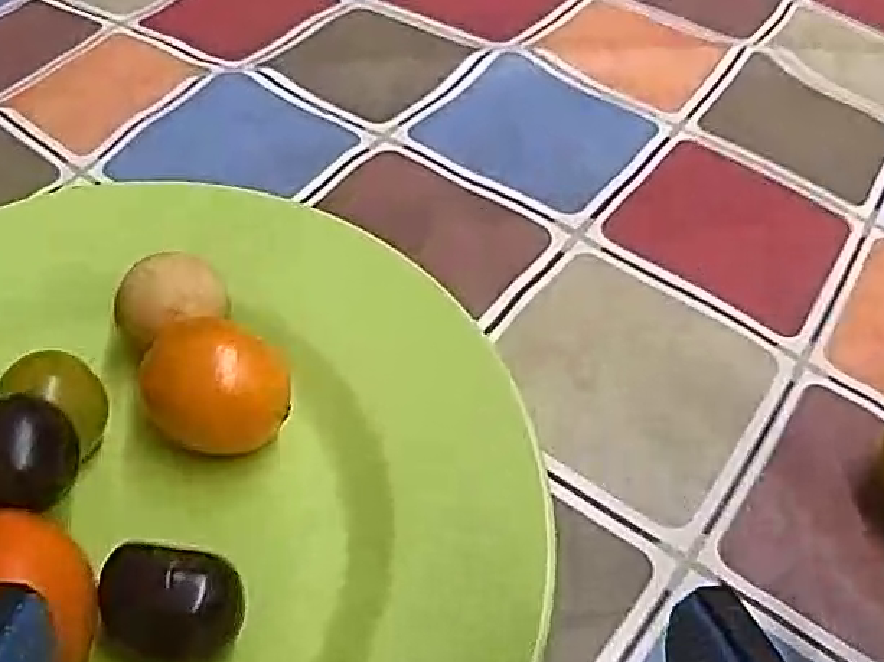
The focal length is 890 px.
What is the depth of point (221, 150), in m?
0.296
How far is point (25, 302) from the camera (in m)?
0.237
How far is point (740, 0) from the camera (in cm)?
36.2
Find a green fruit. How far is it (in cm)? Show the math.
Position in the image: (55, 375)
Edges: (18, 360), (106, 426)
Span in the image = sqrt((106 - 18)^2 + (426 - 360)^2) = 110 px
Actual span: about 2.6 cm
Distance = focal length * actual span / span in the image = 890 * 2.6 / 110 = 21.0 cm
